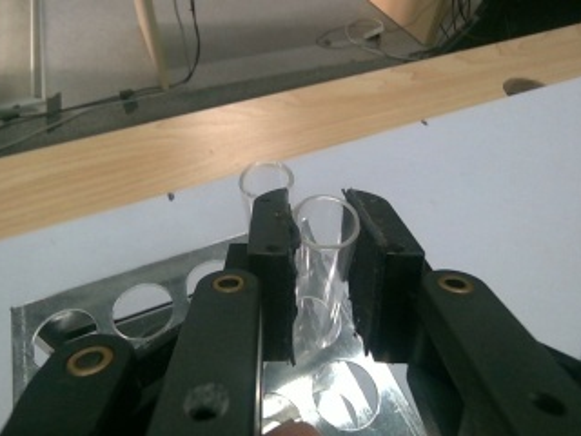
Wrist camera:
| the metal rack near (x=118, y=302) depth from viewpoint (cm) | 12.4 |
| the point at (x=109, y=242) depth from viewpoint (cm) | 22.5 |
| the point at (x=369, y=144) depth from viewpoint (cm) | 29.4 |
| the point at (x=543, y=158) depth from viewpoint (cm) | 29.4 |
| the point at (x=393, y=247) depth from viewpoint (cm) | 8.1 |
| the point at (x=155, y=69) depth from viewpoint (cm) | 155.9 |
